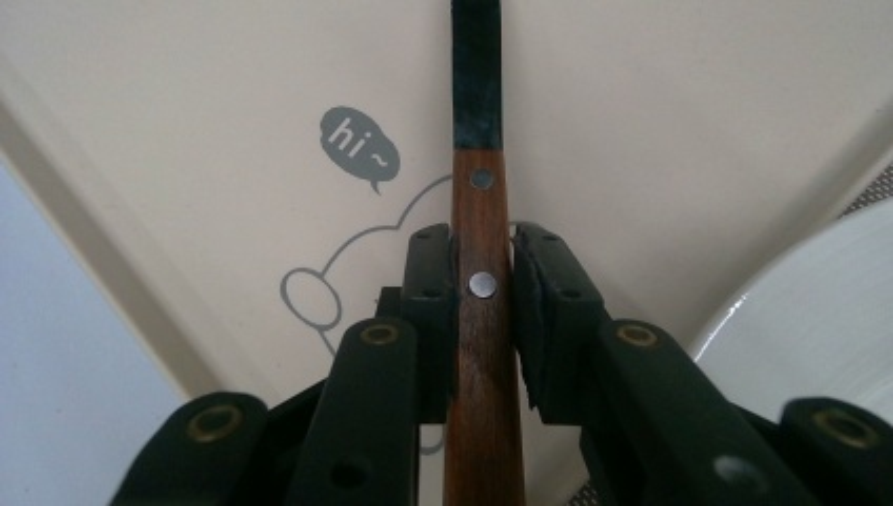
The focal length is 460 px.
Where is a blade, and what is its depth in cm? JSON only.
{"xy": [474, 45], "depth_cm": 12.3}
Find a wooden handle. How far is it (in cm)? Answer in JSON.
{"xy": [485, 466], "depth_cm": 8.5}
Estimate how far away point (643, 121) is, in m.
0.141
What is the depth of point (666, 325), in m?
0.128
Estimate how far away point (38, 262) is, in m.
0.149
